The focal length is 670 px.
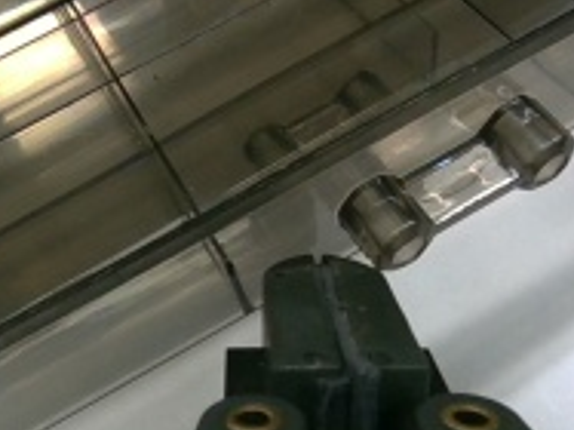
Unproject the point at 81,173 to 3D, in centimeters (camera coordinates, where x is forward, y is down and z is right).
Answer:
(18.4, -1.1, -5.7)

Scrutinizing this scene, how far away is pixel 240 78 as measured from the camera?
19.5 cm

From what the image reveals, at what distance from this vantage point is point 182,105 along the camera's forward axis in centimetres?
19.3

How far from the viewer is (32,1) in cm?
10.7

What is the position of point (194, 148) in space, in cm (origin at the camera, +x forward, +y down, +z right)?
(18.3, -1.8, -2.5)

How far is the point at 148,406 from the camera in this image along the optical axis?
0.466 ft

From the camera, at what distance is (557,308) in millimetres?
143

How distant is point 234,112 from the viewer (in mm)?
188

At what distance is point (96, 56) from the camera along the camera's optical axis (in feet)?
0.683

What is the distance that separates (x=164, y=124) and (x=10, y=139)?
47 mm

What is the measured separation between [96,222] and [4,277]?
2.7cm

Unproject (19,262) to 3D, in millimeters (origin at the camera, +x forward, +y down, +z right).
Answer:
(170, 12, -69)

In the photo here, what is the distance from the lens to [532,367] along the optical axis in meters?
0.137

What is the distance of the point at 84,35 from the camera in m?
0.214
